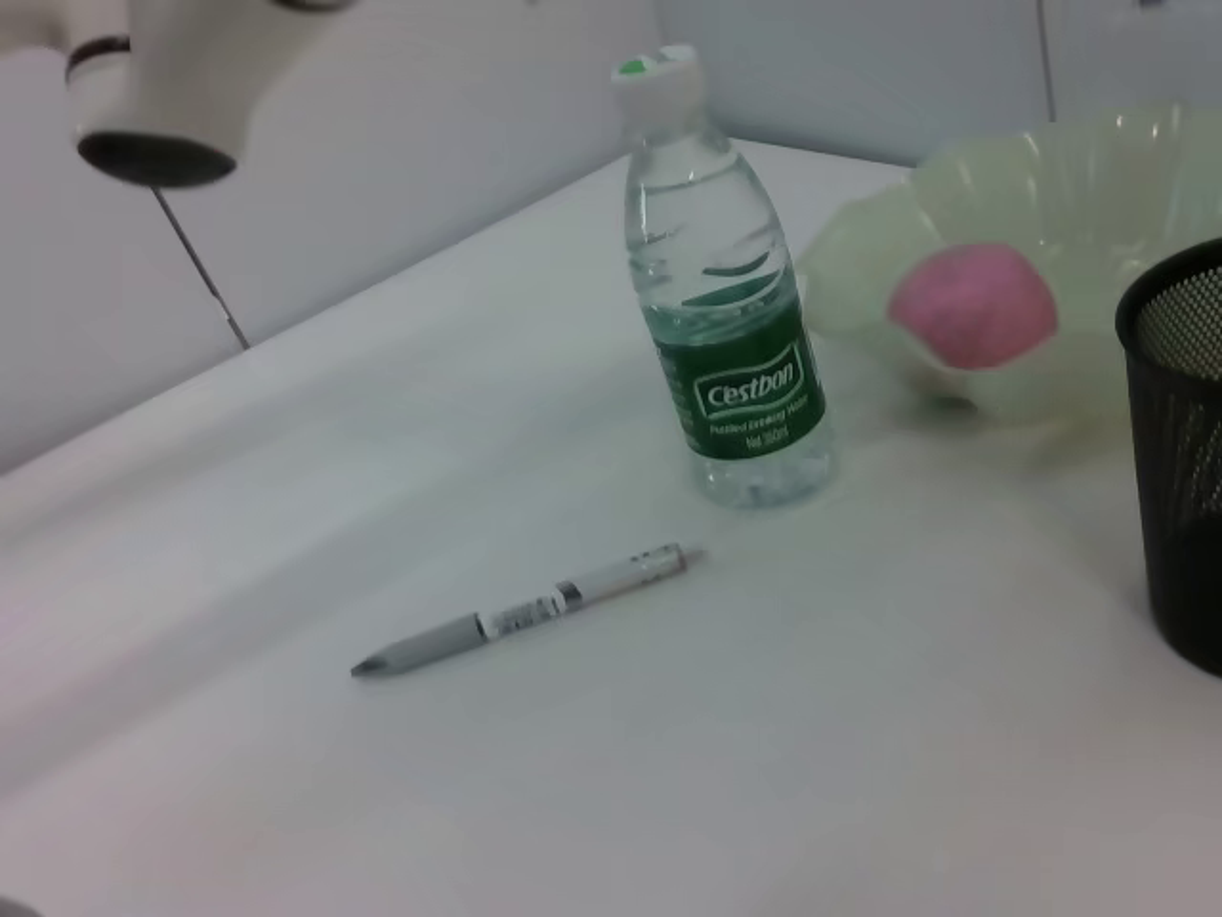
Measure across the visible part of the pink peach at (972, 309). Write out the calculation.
Actual span: about 5.3 cm
Endpoints: (924, 342), (1034, 268)
Span in the image = sqrt((1034 - 924)^2 + (342 - 268)^2) = 133 px
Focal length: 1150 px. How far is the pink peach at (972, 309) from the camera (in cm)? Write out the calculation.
Distance = focal length * actual span / span in the image = 1150 * 5.3 / 133 = 45.8 cm
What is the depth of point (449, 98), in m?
0.846
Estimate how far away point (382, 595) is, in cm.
51.1
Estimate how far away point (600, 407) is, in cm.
59.2
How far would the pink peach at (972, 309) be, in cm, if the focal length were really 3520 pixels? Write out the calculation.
Distance = focal length * actual span / span in the image = 3520 * 5.3 / 133 = 140.3 cm
